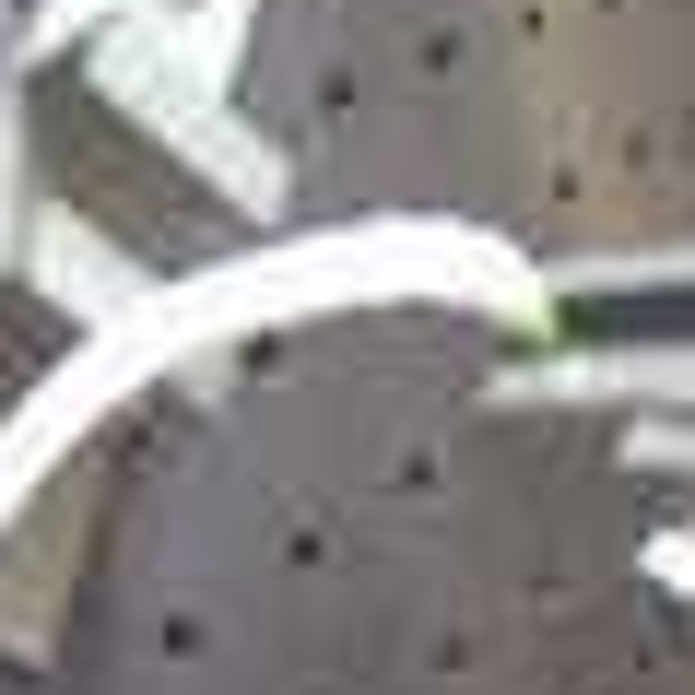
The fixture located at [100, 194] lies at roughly 16 centimeters from the camera.
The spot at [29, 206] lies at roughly 15 centimeters from the camera.
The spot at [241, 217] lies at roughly 15 centimeters from the camera.
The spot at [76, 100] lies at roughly 14 centimeters from the camera.
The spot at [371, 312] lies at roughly 19 centimeters from the camera.
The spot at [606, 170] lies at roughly 23 centimeters from the camera.
